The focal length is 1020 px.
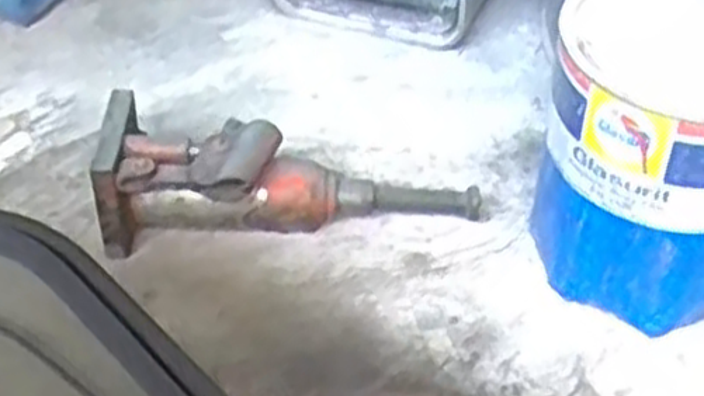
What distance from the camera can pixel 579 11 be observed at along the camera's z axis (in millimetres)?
645

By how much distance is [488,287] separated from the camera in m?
0.737

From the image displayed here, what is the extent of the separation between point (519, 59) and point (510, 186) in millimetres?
178

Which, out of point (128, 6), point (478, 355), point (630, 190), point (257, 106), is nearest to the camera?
point (630, 190)

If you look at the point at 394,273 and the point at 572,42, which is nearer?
the point at 572,42

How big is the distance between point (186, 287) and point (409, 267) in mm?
164

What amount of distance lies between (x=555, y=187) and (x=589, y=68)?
0.343 ft

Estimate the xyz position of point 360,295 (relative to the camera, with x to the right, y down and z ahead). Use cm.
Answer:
(0.6, 7.0, 73.3)

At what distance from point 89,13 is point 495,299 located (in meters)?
0.532

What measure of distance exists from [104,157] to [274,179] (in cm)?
12.6

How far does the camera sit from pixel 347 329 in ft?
2.327

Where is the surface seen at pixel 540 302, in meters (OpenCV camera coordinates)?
(0.133, 0.074, 0.726)

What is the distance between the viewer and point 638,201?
24.30 inches

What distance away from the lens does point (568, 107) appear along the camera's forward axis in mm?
627

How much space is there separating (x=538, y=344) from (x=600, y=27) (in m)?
0.218

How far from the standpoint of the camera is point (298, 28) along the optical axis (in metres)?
0.964

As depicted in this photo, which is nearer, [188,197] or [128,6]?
[188,197]

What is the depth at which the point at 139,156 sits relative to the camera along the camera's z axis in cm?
70.8

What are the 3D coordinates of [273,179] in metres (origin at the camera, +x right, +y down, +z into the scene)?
(-0.058, -0.014, 0.753)

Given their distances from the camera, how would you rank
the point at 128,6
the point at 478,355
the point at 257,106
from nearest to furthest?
the point at 478,355, the point at 257,106, the point at 128,6

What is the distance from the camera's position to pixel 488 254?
76.2 centimetres

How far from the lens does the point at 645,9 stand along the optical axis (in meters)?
0.631

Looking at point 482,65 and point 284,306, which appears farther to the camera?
point 482,65
